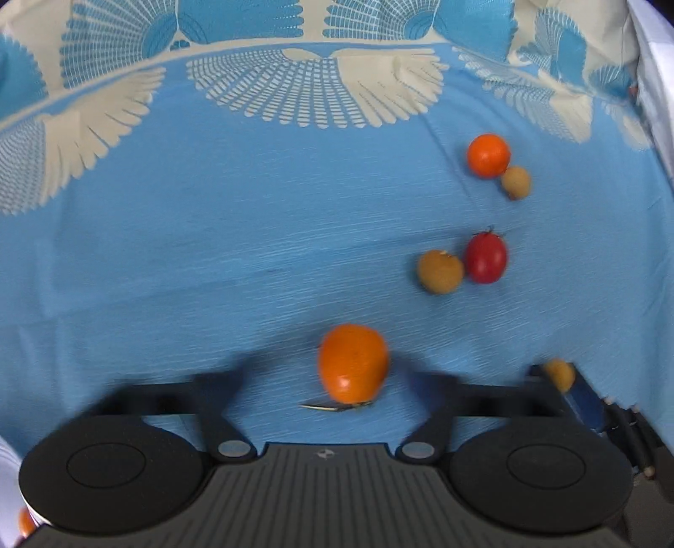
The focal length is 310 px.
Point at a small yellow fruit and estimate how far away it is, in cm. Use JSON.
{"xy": [438, 269], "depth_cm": 17.6}
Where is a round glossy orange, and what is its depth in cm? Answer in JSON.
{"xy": [352, 353], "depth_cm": 14.1}
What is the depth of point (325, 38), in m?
0.27
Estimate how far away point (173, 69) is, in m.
0.23
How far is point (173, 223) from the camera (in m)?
0.18
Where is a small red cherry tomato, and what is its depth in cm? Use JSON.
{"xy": [485, 261], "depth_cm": 17.9}
